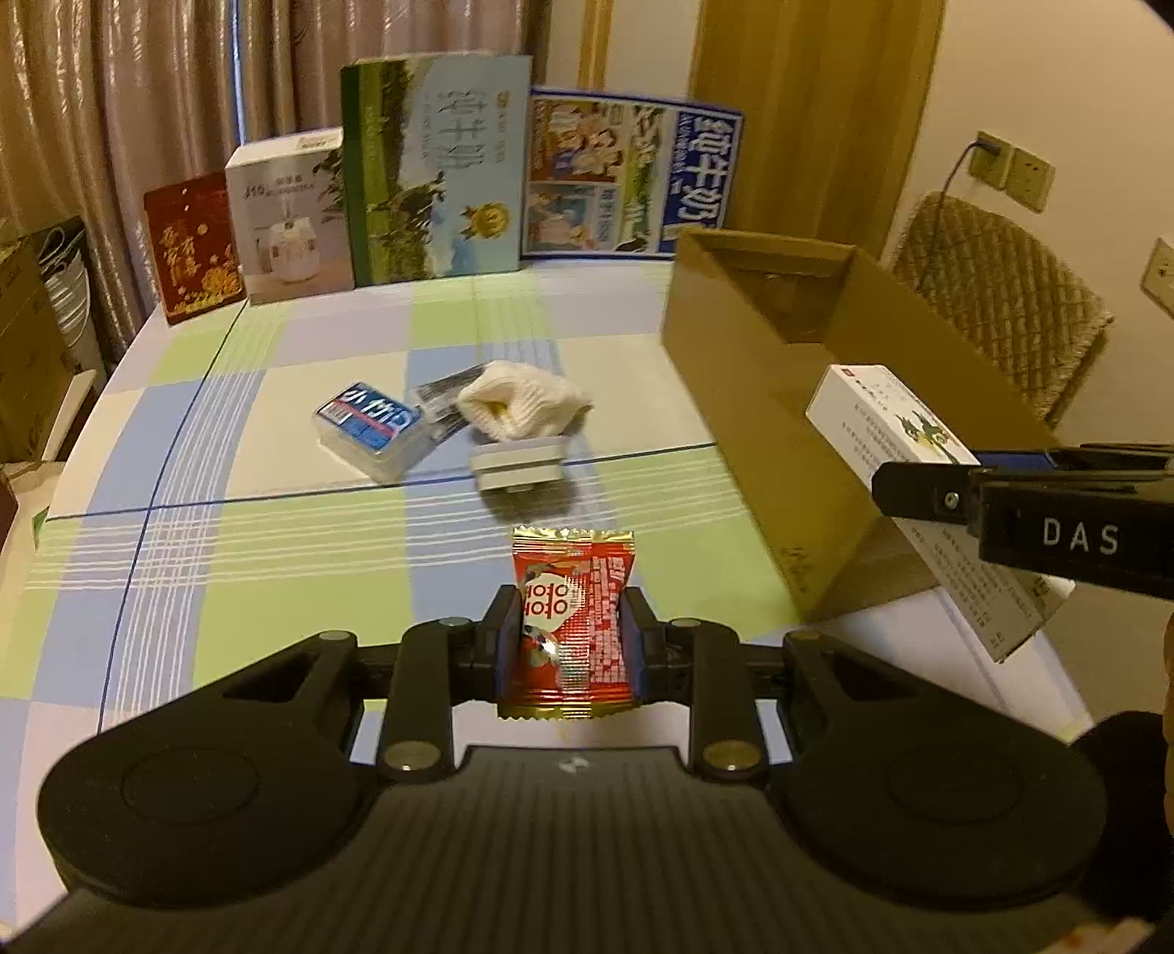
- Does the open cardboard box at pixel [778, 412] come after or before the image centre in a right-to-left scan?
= before
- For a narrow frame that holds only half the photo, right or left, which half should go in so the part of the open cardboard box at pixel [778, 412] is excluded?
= left
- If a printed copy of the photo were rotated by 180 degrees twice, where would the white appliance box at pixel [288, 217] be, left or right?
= left
